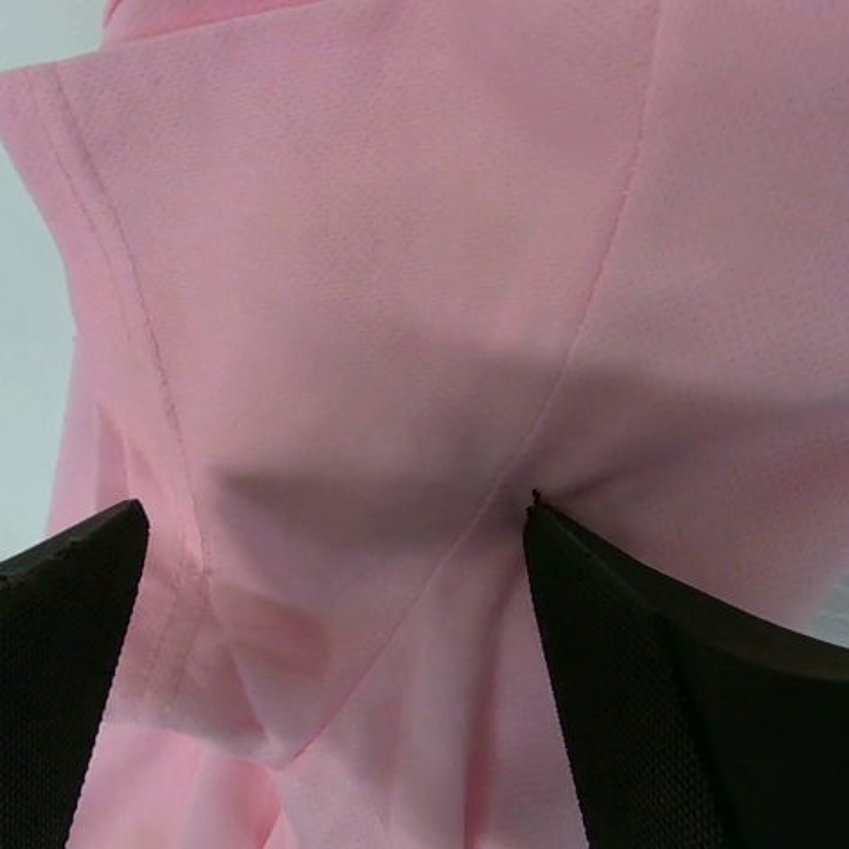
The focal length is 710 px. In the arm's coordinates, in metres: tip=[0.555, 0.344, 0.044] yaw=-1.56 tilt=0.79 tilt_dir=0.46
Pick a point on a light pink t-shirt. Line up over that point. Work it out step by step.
Light pink t-shirt: at (420, 261)
Going straight down, the gripper lands at: (345, 510)
Error right in the image ≈ 0.017 m
Error up in the image ≈ 0.052 m
Image right, in the arm's axes = (cos(yaw), sin(yaw)) = (cos(-1.56), sin(-1.56)) = (0.011, -1.000)
Image up, in the arm's axes = (-sin(yaw), cos(yaw)) = (1.000, 0.011)
Move = error right · image right + error up · image up = 0.017 · (0.011, -1.000) + 0.052 · (1.000, 0.011) = (0.052, -0.016) m
Target = tip + move = (0.555, 0.344) + (0.052, -0.016) = (0.607, 0.328) m
Distance to move = √(0.052² + (-0.016)²) = 0.054 m
Lined up before moving (within 0.02 m)? 0.054 ≥ 0.02, so no
